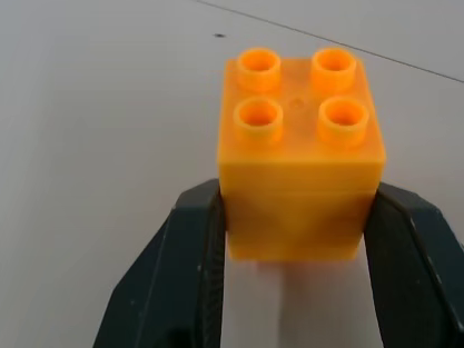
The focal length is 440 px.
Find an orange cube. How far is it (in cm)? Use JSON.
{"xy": [299, 131], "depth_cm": 8.5}
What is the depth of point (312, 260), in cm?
9.6
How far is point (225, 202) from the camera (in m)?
0.090
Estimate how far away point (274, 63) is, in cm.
9.3
